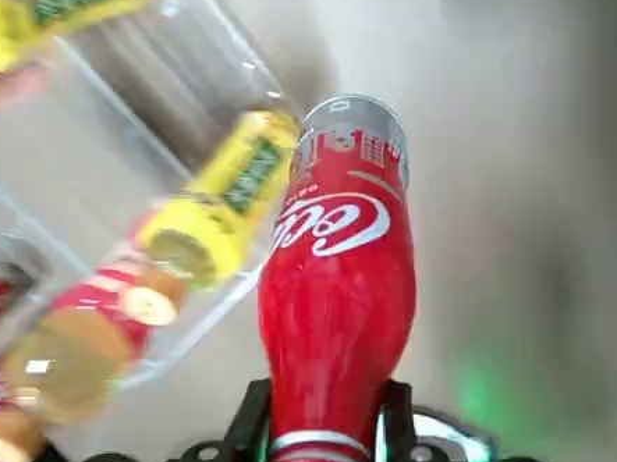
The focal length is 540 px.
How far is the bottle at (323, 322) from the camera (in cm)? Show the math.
Actual span ≈ 4.1 cm
Endpoints: (260, 321), (410, 324)
Span in the image = √((410 - 260)² + (324 - 321)²) = 150 px
Depth = focal length · actual span / span in the image = 540 · 4.1 / 150 = 14.8 cm
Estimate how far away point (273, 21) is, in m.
0.42
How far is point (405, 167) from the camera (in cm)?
21.9
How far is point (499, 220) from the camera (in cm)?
48.2
